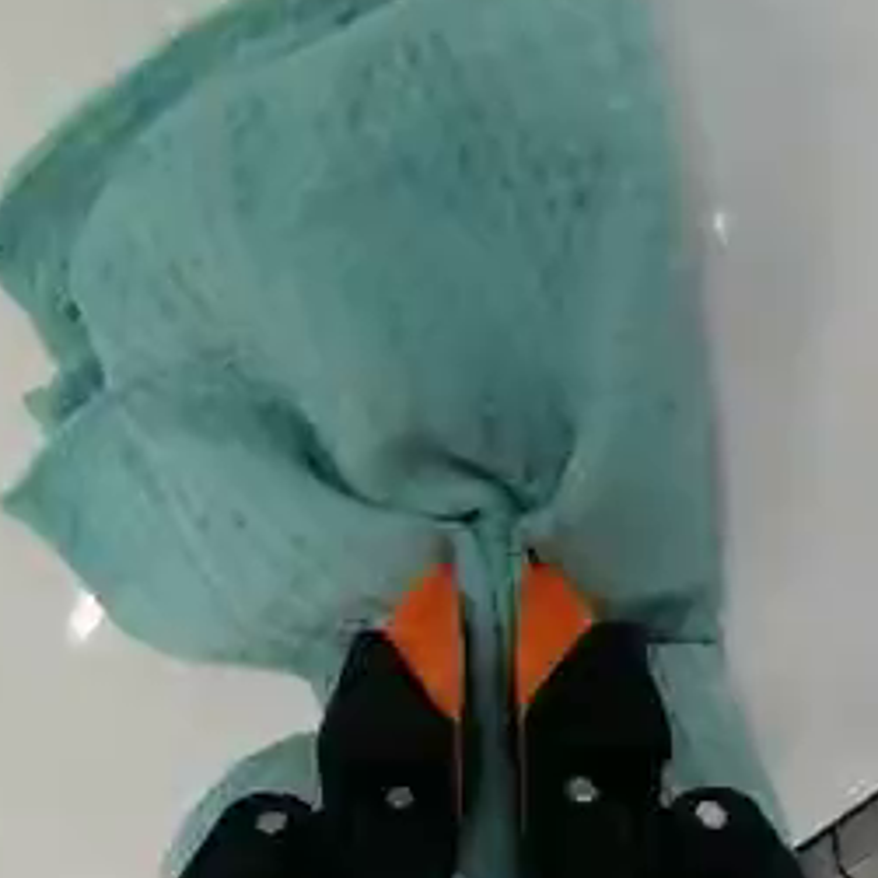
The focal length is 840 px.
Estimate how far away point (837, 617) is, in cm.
19.0
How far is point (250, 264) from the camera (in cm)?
16.9
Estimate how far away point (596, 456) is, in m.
0.16
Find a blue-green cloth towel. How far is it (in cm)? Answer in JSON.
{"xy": [348, 267], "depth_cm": 16.5}
